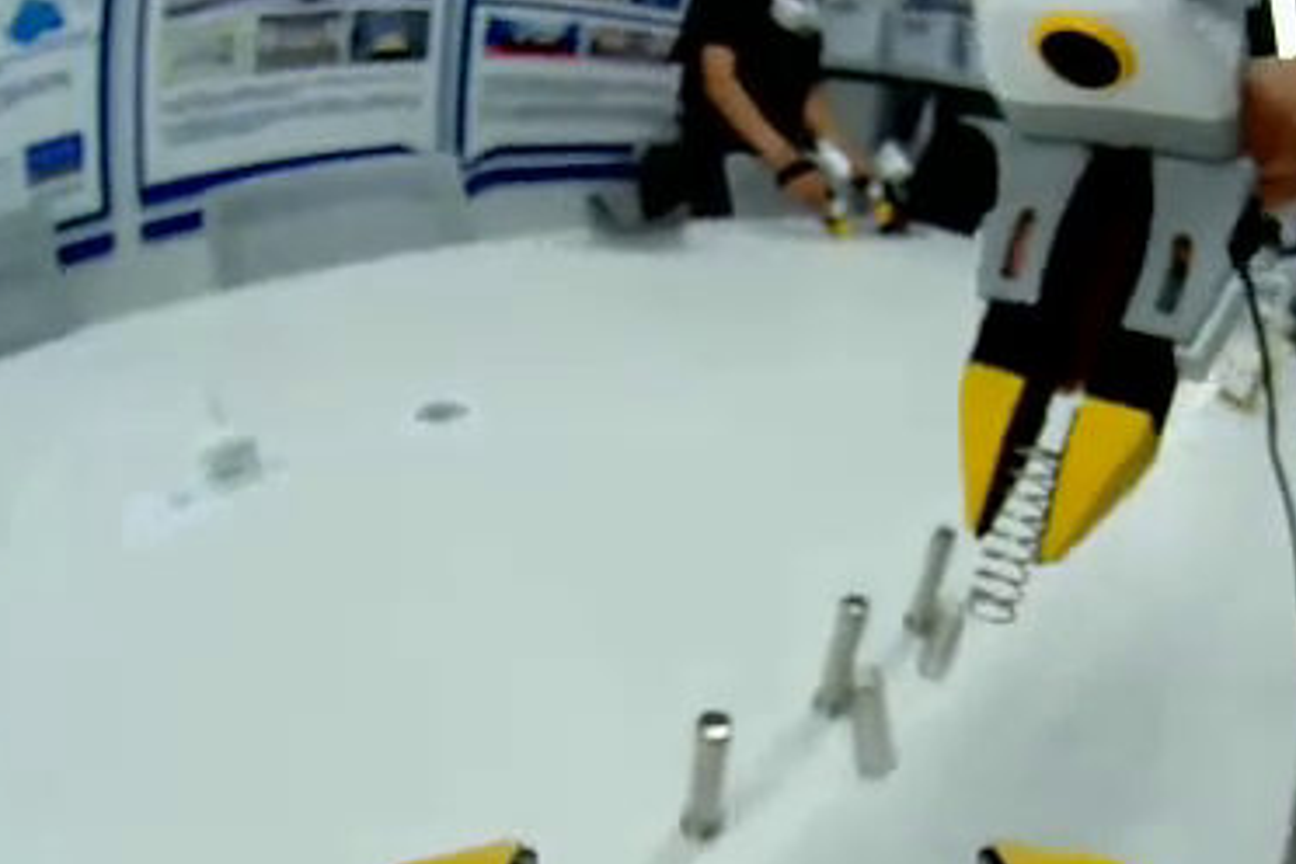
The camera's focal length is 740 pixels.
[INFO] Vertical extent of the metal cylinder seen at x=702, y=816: 58 mm
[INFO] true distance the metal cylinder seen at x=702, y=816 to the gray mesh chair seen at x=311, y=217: 1016 mm
